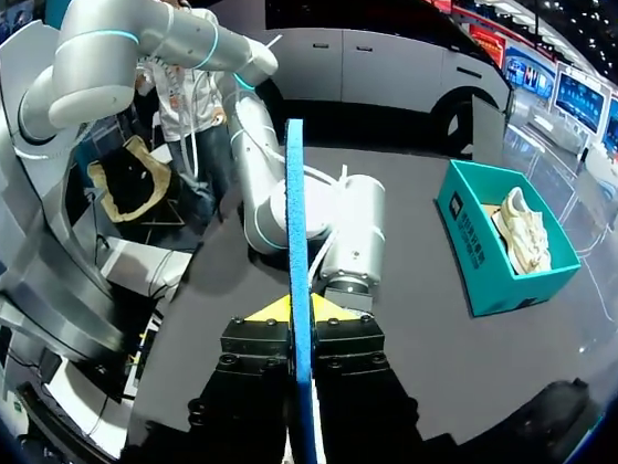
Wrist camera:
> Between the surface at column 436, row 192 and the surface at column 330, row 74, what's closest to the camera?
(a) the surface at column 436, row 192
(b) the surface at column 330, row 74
a
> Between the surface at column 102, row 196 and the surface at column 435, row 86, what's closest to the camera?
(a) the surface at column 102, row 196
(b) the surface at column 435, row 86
a
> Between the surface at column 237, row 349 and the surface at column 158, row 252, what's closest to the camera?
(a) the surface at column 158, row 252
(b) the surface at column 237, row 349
b
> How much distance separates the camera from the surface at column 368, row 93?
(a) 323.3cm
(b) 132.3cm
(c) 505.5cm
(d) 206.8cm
d
